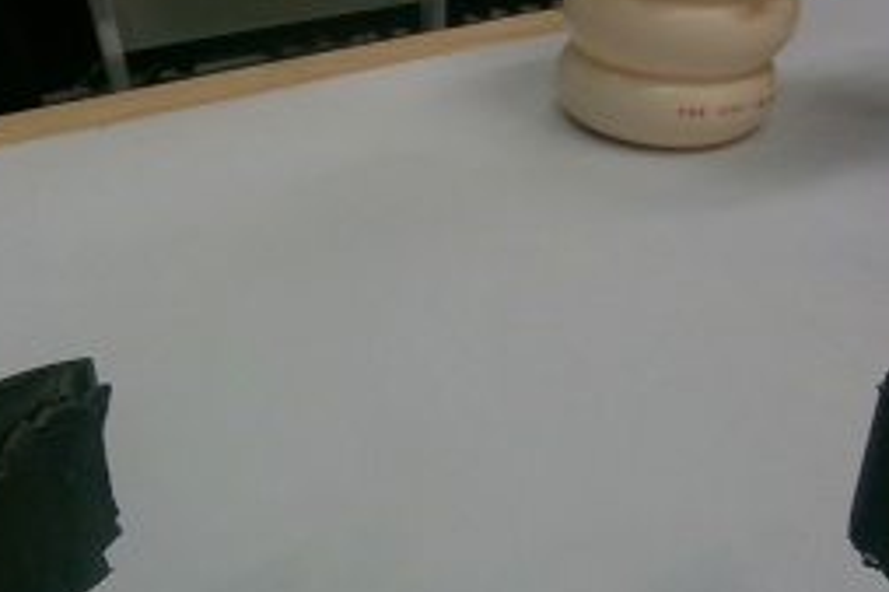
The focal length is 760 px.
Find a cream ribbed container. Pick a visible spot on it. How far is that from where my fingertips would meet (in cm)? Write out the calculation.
Where the fingertips would meet: at (474, 415), depth ≈ 11.4 cm
Cream ribbed container: at (680, 8), depth ≈ 30.8 cm
Forward = object depth - fingertip depth = 30.8 - 11.4 = 19.4 cm
Right of the fingertips ≈ 10.1 cm
Down from the fingertips ≈ -15.3 cm
Straight-line distance = √(forward² + right² + down²) = √(19.4² + 10.1² + (-15.3)²) = 26.7 cm
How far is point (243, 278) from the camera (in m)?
0.275
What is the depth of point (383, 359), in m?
0.240
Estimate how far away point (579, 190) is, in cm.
32.2
